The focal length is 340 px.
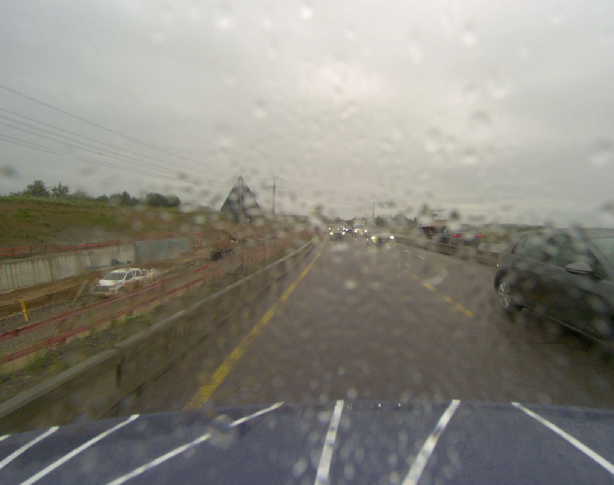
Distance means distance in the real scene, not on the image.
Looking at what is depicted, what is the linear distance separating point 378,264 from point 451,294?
6721mm

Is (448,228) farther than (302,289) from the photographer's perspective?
Yes

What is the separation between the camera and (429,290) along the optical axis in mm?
8619

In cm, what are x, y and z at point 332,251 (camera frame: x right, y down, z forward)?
(187, 56, 2217)

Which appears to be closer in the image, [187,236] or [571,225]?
[571,225]

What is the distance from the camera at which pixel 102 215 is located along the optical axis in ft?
182

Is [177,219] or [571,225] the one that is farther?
[177,219]

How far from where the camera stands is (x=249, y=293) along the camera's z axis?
7.52 m

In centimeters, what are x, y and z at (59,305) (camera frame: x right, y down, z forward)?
(-1560, 402, 2411)

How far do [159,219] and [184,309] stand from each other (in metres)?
68.6

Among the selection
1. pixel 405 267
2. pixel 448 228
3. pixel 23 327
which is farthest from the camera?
pixel 448 228

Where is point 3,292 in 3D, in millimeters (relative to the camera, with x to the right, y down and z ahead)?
(-25097, 4086, 31913)

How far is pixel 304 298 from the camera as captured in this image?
26.5ft

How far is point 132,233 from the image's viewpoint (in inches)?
2215

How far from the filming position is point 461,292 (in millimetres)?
8148

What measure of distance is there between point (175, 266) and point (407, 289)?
3883 centimetres

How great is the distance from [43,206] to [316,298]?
51701 millimetres

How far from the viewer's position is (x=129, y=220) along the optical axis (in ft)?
198

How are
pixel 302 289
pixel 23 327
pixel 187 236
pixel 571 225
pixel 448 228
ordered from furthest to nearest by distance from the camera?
pixel 187 236 → pixel 448 228 → pixel 571 225 → pixel 23 327 → pixel 302 289

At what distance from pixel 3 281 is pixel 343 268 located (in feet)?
111

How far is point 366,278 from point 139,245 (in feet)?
161

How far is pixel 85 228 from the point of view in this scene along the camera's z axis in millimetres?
49044

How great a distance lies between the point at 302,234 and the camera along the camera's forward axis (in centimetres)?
4959
